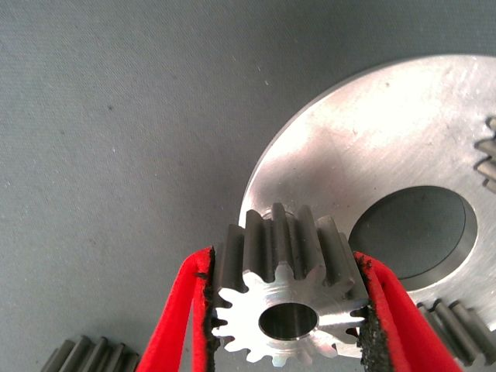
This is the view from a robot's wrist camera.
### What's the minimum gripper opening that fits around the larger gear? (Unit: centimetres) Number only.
3.8

